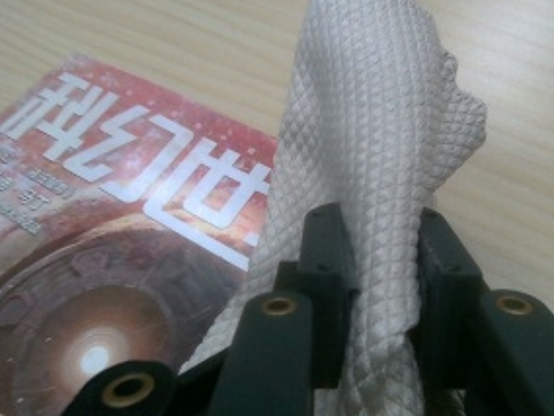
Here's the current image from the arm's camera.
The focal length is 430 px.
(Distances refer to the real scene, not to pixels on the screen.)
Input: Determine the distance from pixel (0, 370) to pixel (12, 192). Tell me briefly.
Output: The distance is about 0.069 metres.
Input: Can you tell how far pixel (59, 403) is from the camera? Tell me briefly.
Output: I'd say 0.135 metres.
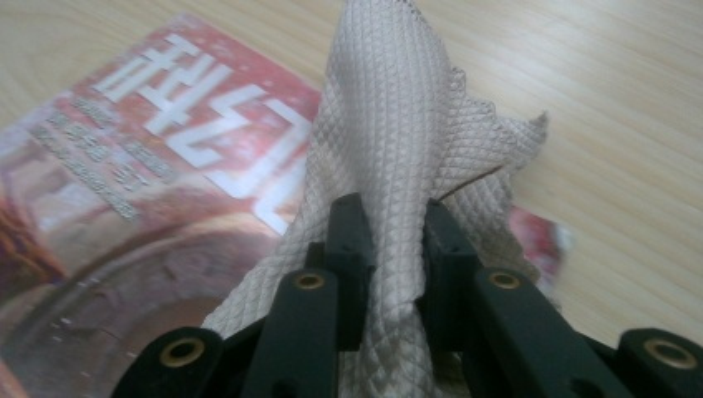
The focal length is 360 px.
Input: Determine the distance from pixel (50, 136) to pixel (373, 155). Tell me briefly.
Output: The distance is about 0.121 metres.
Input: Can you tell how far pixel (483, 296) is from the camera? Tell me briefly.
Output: I'd say 0.063 metres.
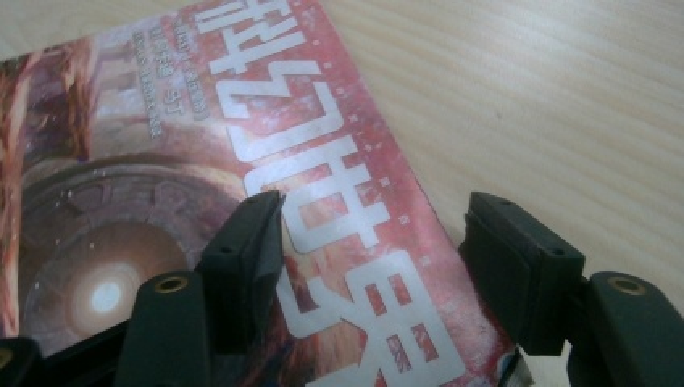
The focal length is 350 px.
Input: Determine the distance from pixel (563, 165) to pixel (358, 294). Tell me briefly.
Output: The distance is about 0.090 metres.
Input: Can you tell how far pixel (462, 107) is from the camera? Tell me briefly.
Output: I'd say 0.138 metres.
